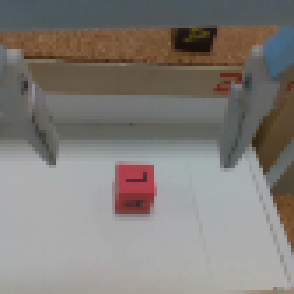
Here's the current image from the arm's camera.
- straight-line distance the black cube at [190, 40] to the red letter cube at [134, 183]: 14.1 centimetres
